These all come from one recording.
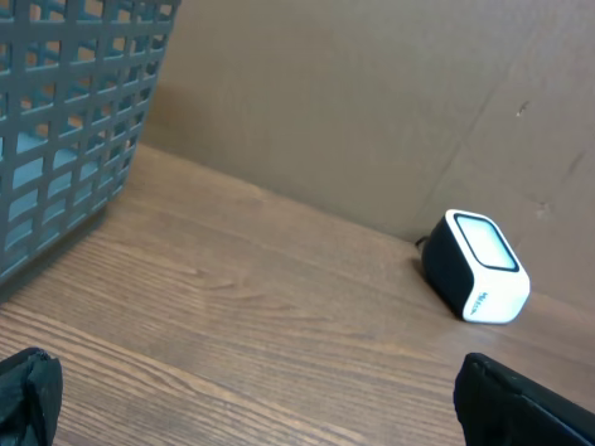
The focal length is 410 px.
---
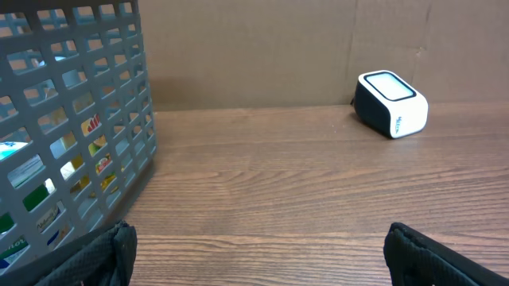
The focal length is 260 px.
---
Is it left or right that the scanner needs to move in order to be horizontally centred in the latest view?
Left
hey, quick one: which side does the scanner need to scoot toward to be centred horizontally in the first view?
Left
